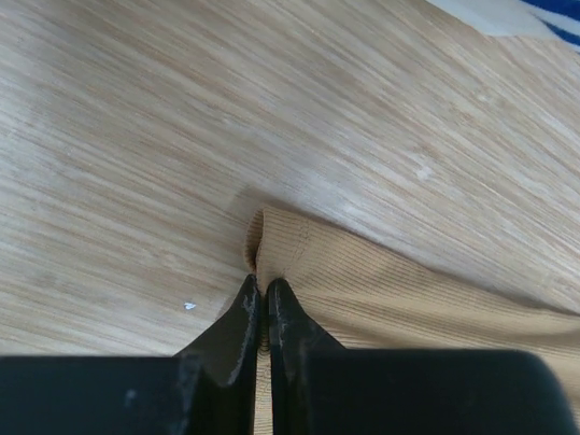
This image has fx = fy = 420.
How do the surface at 462,100 and the surface at 71,121 compare, which is closer to the camera?
The surface at 71,121

What distance separates the surface at 71,121 from the surface at 263,284?
79mm

What distance separates the surface at 213,96 from the surface at 504,155?
110mm

For this image, determine the depth of the surface at 427,304.
171mm

is the surface at 52,145 behind the surface at 504,155 depth-wise
(Y/N)
N

So how far is the surface at 427,304 from the surface at 462,100?
79mm

